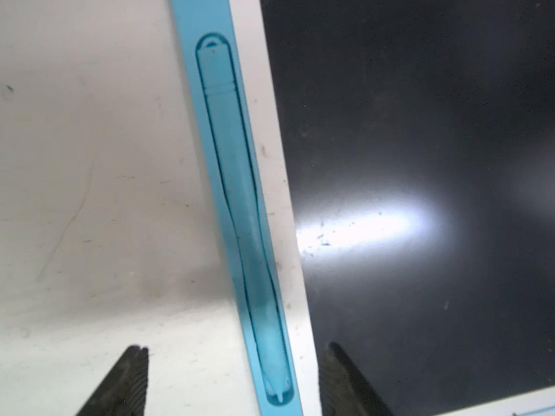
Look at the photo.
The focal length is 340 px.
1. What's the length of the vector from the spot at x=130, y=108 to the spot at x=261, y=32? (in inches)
1.8
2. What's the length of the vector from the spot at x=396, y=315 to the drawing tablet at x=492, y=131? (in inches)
2.7
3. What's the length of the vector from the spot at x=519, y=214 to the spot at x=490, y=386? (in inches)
2.7
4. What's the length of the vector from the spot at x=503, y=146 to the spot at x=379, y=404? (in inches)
3.6
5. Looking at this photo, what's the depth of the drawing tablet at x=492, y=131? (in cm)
12.0
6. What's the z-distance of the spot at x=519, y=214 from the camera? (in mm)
133
